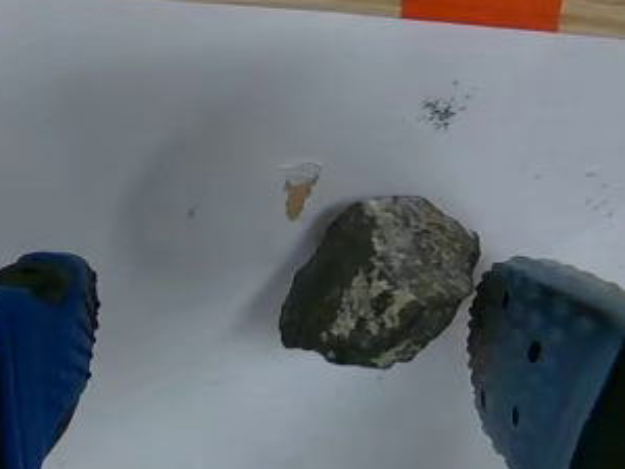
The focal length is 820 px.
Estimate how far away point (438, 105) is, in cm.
11.1
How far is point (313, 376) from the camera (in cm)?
13.2
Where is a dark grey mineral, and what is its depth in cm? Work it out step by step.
Pixel: (386, 278)
Endpoints: (320, 247), (440, 333)
Size in pixels = √((440 − 320)² + (333 − 247)²) = 148 px
True size ≈ 1.9 cm
Depth = focal length × true size ÷ size in pixels = 820 × 1.9 ÷ 148 = 10.5 cm
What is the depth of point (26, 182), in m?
0.121
